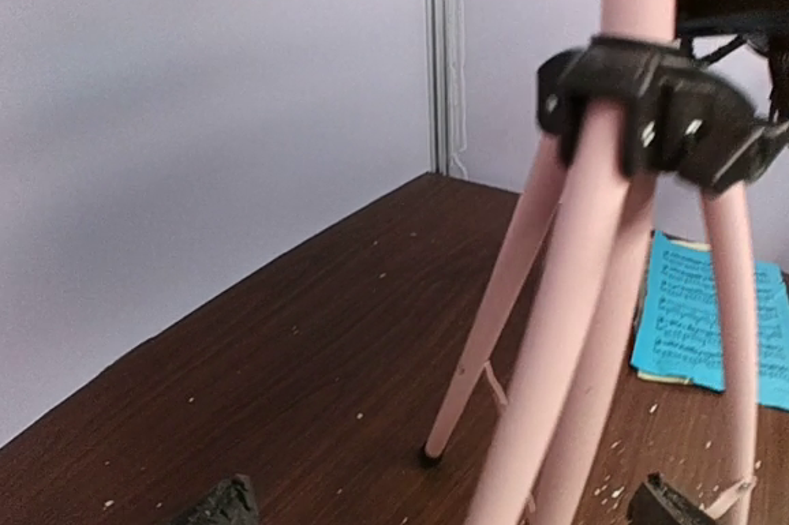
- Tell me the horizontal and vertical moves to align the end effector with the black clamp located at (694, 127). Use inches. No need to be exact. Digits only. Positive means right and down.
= 2, -3
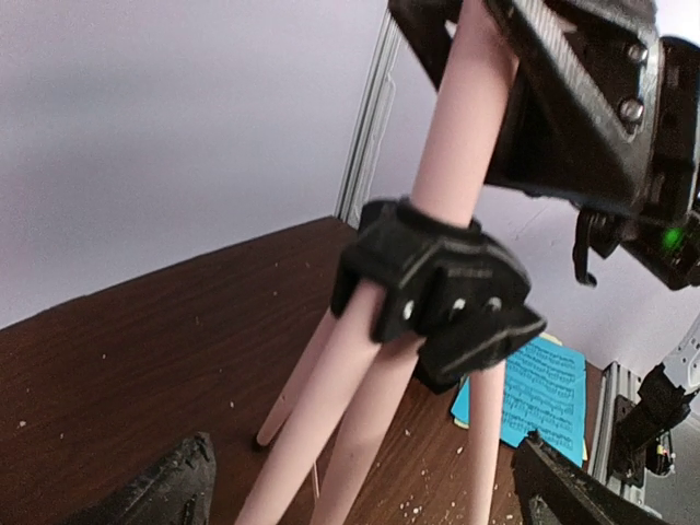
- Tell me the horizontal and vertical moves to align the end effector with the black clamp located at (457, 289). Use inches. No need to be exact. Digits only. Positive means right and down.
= 1, -2
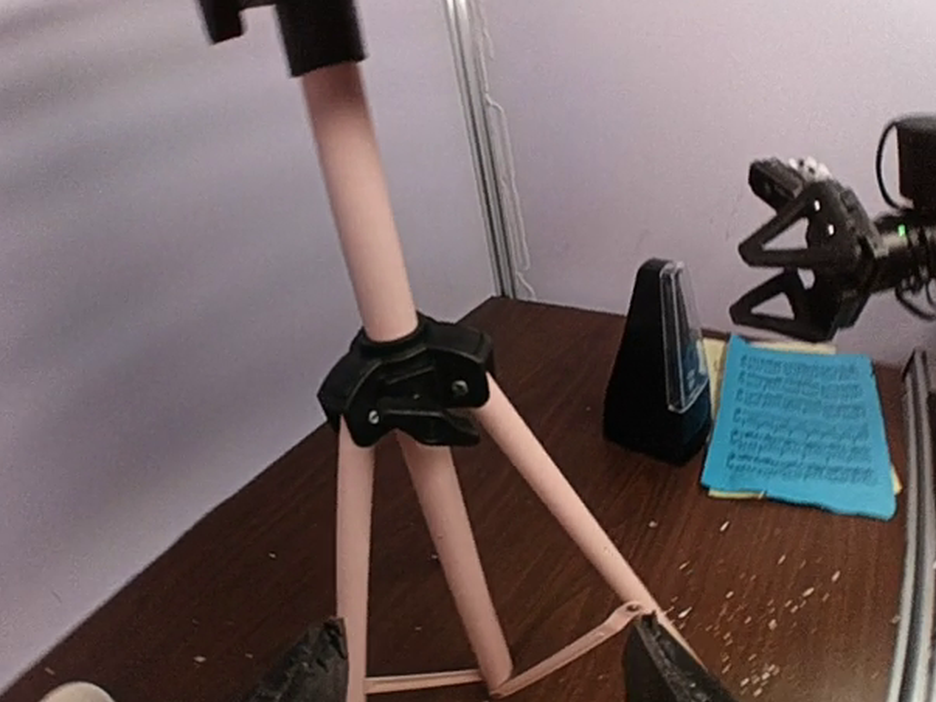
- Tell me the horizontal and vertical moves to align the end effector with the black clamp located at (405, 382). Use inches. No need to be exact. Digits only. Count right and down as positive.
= -1, -1
